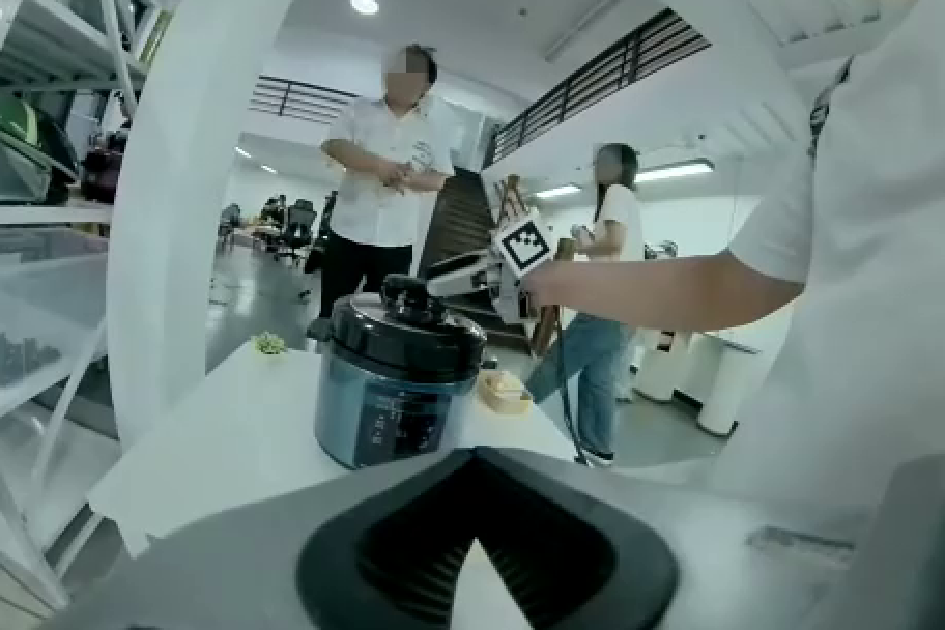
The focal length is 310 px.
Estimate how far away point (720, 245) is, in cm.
263.8
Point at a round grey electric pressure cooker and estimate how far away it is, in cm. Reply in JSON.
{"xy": [401, 365], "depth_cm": 38.0}
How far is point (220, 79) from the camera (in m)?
0.607
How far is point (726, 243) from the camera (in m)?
2.576
